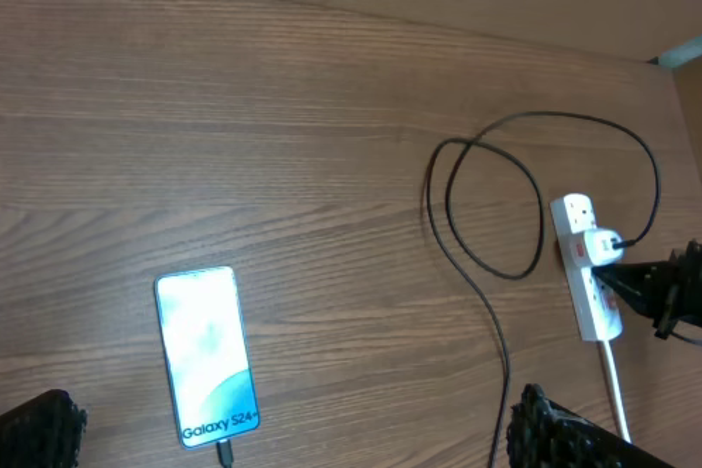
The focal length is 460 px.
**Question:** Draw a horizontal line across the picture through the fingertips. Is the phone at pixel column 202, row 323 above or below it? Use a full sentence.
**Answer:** The phone at pixel column 202, row 323 appears above the fingertips in the picture.

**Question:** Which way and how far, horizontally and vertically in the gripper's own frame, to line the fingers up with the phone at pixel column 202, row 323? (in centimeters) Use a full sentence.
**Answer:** Aligning the claw with the phone at pixel column 202, row 323 in gripper coordinates takes 9.3 cm to the left and 17.6 cm down.

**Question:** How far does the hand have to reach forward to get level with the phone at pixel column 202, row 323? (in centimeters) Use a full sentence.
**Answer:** The phone at pixel column 202, row 323 lies ahead of the gripper tips, along the gripper axis, by 28.8 cm.

